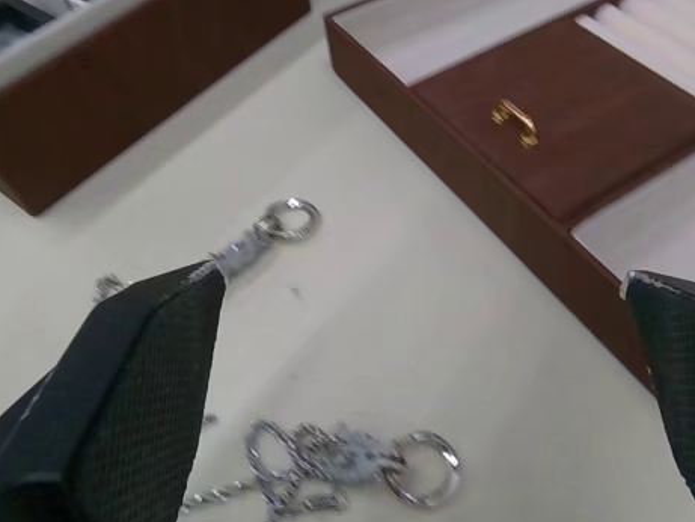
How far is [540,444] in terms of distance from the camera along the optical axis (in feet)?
0.528

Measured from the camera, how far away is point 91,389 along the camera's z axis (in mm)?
64

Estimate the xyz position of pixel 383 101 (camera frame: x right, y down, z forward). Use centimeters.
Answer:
(1.5, -6.5, 24.0)

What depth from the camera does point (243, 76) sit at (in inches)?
11.07

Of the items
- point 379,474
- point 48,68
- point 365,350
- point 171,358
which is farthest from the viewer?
point 48,68

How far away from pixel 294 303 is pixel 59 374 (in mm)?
134

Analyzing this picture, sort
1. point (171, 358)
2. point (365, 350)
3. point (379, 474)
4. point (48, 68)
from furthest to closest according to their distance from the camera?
point (48, 68)
point (365, 350)
point (379, 474)
point (171, 358)

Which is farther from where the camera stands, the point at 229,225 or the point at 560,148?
the point at 229,225

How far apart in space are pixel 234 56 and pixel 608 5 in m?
0.170

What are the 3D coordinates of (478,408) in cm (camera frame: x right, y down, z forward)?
(3.8, 4.2, 17.0)

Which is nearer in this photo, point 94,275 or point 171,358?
point 171,358

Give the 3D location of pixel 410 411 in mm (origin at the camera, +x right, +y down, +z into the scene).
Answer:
(18, 43, 171)

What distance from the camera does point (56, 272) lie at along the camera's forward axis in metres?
0.221

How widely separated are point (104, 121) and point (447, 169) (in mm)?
141

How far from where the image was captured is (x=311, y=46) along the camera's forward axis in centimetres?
29.0

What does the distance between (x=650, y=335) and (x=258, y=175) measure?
17.5 cm

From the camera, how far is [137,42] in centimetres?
23.9

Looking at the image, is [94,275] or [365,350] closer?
[365,350]

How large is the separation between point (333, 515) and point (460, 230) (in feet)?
0.341

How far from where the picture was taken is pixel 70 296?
0.700 feet

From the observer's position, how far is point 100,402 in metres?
0.062

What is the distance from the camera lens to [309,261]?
20.9cm

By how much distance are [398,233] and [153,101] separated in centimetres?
12.6
